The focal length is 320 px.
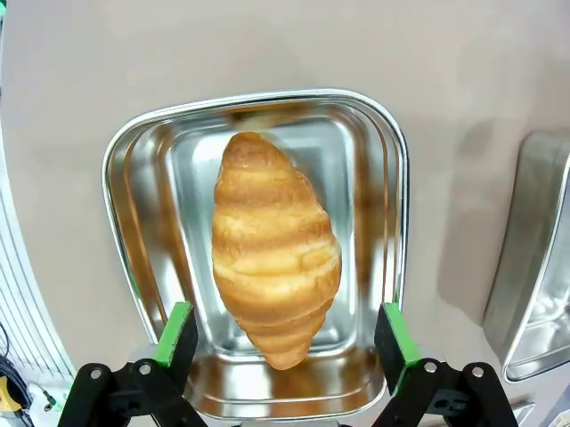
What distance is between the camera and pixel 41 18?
140 mm

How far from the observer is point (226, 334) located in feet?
0.710

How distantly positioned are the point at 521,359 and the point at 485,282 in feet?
0.252

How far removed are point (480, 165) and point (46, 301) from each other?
34.5cm

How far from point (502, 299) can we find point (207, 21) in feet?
0.850

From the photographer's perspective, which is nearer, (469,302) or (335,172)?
(335,172)

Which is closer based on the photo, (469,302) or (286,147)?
(286,147)

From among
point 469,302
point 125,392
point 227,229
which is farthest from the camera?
point 469,302

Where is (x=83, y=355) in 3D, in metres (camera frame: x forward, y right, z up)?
(0.236, -0.185, -0.124)

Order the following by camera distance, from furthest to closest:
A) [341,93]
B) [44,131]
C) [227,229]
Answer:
[44,131] > [227,229] > [341,93]

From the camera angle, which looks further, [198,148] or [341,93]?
[198,148]

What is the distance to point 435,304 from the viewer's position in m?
0.211

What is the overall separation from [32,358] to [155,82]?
60.8 cm

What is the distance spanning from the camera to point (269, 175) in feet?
0.470

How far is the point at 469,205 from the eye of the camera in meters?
0.185

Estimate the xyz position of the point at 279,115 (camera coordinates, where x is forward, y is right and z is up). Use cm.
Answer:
(16.2, -0.3, 5.4)

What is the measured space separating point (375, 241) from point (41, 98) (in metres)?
0.232

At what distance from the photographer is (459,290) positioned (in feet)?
0.680

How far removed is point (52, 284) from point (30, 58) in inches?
6.87

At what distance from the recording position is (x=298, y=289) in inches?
5.86

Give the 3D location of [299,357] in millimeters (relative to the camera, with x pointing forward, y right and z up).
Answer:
(183, 8, -83)

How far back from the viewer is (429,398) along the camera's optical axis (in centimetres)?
7.5

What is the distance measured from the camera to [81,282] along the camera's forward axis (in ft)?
0.683
